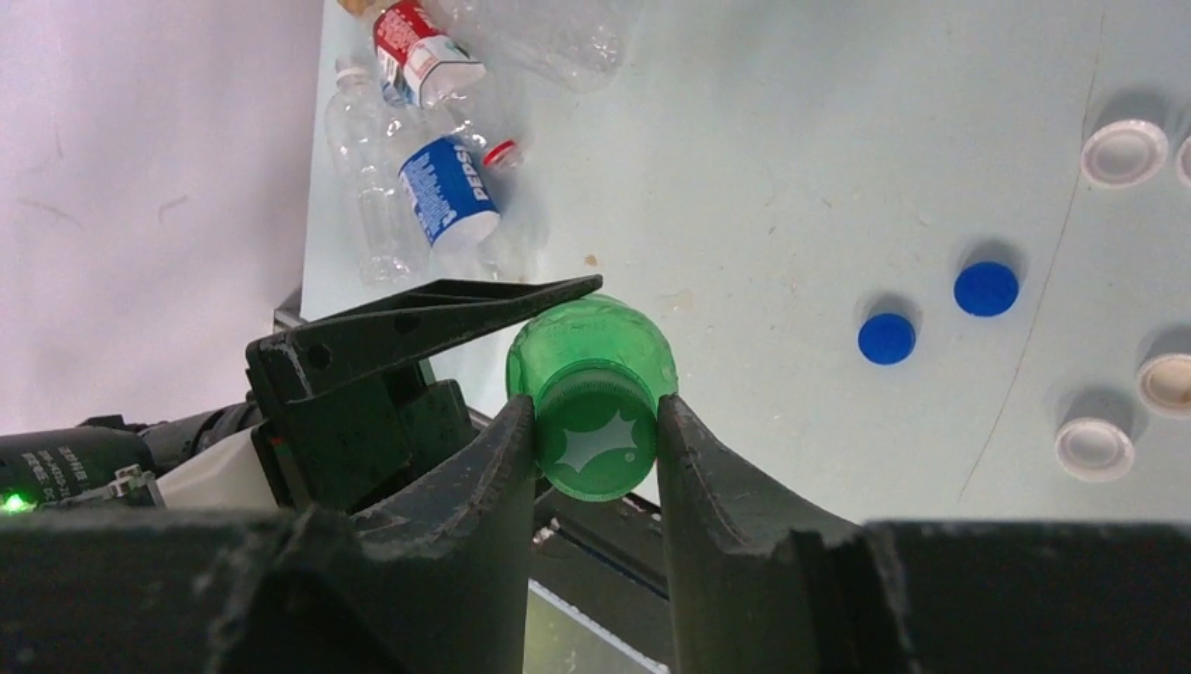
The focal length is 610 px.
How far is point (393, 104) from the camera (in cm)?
53.2
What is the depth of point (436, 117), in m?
0.494
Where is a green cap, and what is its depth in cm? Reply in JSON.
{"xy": [597, 420], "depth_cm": 14.3}
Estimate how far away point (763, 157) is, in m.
0.388
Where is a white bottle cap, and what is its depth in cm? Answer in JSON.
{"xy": [1127, 148], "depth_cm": 28.6}
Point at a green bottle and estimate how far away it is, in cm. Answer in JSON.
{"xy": [589, 364], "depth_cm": 15.0}
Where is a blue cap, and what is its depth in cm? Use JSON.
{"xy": [986, 284], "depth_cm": 32.2}
